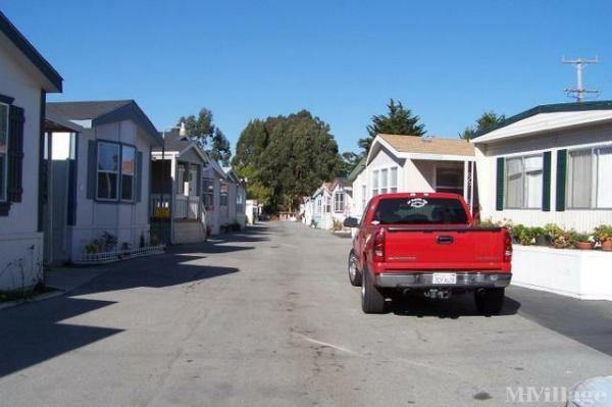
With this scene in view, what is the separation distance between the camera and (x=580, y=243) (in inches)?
493

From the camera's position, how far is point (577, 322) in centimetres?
961

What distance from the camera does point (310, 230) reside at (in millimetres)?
47812

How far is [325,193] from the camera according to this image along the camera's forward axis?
52281 millimetres

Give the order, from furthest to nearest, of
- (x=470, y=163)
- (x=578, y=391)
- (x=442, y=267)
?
(x=470, y=163)
(x=442, y=267)
(x=578, y=391)

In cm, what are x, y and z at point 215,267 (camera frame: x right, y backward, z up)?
(-235, -1667, -167)

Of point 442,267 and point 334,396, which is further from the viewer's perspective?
point 442,267

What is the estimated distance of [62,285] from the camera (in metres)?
12.7

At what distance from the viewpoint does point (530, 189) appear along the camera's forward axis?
1591 centimetres

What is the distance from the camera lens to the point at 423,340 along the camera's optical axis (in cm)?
827

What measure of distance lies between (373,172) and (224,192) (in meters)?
16.8

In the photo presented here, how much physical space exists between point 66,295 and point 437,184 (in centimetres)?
1550

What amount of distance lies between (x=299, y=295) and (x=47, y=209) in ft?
24.5

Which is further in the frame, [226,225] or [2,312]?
[226,225]

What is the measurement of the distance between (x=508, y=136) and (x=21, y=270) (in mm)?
11705

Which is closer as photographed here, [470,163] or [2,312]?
[2,312]

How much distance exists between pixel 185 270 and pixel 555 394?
11.1m

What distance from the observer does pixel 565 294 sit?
12445 mm

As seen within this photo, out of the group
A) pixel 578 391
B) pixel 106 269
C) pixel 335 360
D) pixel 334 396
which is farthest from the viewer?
pixel 106 269

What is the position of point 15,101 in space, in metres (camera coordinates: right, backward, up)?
(-5.20, -11.49, 1.83)

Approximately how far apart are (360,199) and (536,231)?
2022 centimetres

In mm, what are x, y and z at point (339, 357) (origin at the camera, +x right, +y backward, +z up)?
(374, -7238, -1739)

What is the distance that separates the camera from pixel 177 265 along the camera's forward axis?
1694cm
